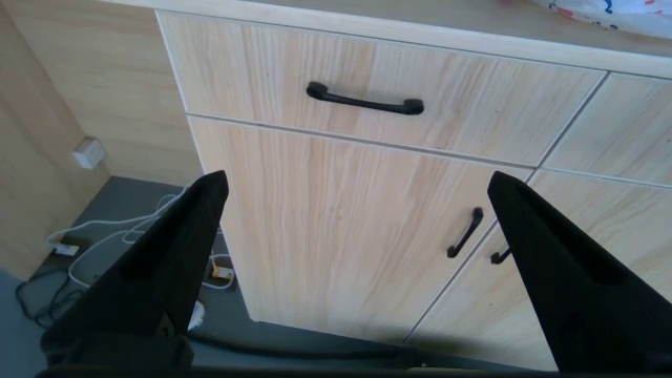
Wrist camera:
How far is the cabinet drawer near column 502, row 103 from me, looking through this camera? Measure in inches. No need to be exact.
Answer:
15
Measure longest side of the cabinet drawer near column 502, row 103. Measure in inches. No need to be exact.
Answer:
17
